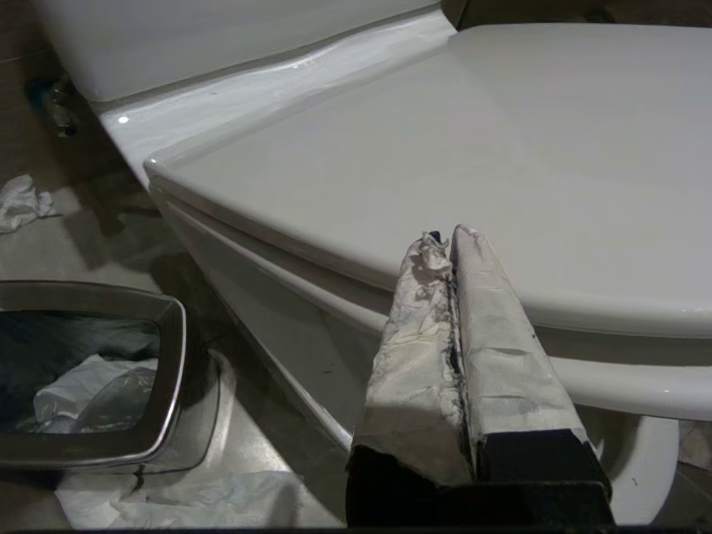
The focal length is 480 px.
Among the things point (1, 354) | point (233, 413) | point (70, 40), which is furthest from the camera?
point (233, 413)

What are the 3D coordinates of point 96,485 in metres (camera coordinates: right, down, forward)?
(-0.389, 0.330, 0.765)

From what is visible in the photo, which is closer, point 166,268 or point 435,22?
point 435,22

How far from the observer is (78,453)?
504mm

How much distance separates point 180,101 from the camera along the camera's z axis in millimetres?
504

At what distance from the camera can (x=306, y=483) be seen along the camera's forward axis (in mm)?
798

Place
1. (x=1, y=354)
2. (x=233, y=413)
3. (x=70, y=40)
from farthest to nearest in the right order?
(x=233, y=413) > (x=1, y=354) > (x=70, y=40)

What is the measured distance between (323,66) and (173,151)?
7.20 inches

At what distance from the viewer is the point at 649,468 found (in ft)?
1.49

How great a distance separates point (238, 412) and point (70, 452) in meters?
0.37

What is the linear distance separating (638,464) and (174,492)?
0.66 metres

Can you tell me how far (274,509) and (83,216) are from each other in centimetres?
67.9

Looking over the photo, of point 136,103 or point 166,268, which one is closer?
point 136,103

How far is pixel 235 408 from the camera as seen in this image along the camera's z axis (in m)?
0.86

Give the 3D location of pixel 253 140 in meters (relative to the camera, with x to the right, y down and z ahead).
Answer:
(-0.087, -0.109, 0.430)

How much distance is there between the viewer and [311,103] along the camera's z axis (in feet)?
1.60

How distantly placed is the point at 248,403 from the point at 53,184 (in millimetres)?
556

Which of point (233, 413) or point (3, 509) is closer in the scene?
point (3, 509)

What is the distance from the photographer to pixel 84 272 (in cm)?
96.5

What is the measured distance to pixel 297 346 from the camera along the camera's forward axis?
1.507 feet

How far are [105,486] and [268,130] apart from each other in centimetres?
63.4

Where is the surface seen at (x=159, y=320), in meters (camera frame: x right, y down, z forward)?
(-0.227, 0.062, 0.589)

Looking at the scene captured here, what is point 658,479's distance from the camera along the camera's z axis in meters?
0.45
